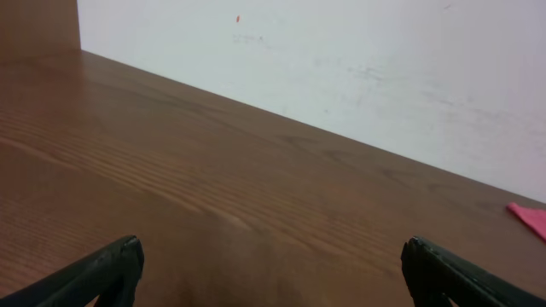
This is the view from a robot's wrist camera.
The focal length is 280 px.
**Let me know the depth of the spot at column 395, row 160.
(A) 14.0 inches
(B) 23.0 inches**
B

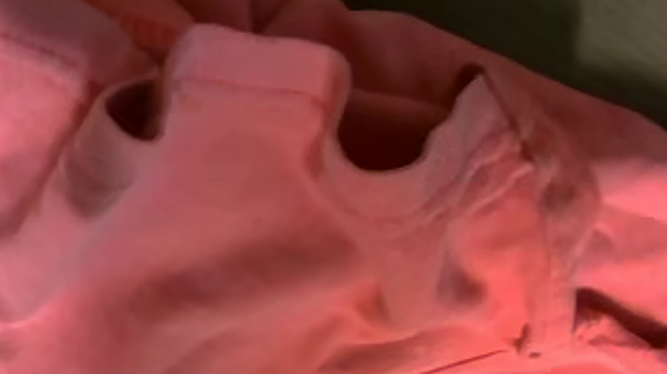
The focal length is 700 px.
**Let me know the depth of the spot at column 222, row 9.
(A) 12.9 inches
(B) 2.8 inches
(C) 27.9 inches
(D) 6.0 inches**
D

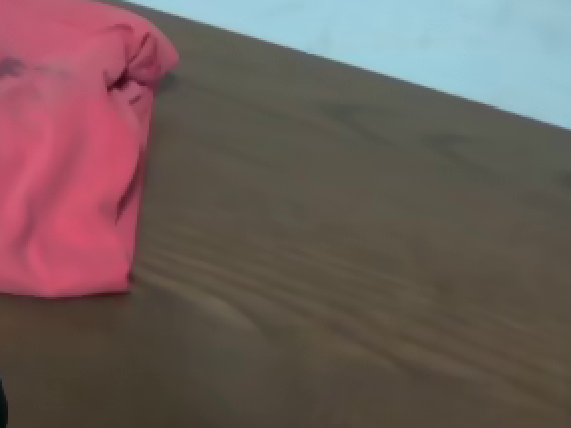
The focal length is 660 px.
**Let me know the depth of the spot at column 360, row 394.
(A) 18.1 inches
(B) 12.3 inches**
B

